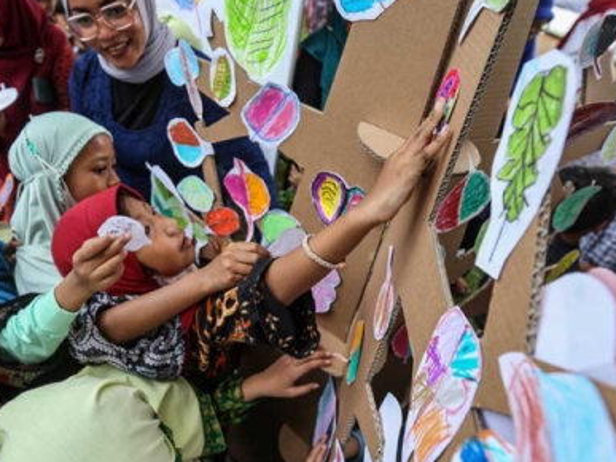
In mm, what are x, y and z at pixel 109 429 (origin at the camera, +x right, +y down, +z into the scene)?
(-264, 262, 654)

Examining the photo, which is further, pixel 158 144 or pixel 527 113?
pixel 158 144

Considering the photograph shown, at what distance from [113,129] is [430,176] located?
0.93m

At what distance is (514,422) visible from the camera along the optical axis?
0.34 meters

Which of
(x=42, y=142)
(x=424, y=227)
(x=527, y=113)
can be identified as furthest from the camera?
(x=42, y=142)

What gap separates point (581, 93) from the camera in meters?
0.86

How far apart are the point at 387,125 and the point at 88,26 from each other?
774mm

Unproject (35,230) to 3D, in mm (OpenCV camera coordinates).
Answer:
(-640, -2, 1145)

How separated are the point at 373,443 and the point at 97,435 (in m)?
0.35

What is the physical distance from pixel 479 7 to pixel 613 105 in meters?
0.38

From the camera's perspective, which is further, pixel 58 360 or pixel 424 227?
pixel 58 360

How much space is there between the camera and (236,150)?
115cm

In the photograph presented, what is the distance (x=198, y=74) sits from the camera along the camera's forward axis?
0.94m

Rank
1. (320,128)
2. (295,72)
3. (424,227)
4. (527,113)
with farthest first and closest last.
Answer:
(295,72), (320,128), (424,227), (527,113)

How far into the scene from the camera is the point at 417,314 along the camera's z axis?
0.53 metres

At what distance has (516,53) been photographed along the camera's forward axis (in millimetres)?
568

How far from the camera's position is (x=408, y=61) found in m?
0.65

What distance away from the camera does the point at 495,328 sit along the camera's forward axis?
38 centimetres

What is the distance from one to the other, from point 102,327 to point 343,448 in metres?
0.42

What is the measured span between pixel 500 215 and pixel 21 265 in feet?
3.60

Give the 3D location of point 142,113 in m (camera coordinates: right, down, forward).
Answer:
(-0.41, -0.29, 1.23)

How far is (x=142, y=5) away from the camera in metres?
1.14
